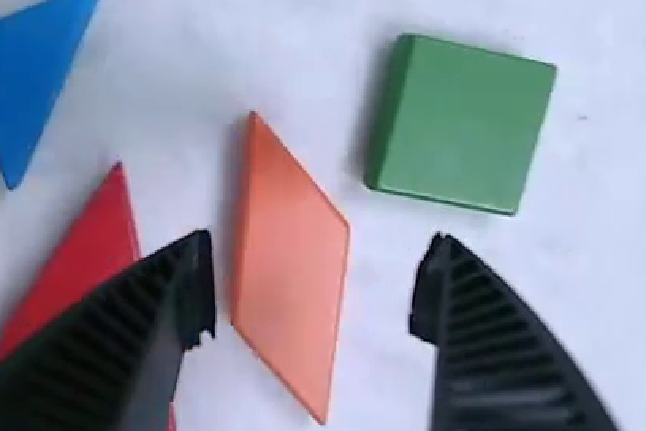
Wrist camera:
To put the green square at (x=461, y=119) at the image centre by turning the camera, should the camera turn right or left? right
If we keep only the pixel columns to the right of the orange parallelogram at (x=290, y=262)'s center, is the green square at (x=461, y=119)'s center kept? yes
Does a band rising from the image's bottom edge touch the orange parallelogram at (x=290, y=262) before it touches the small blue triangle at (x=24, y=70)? yes
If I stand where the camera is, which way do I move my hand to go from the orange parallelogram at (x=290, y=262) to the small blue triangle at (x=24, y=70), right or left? left
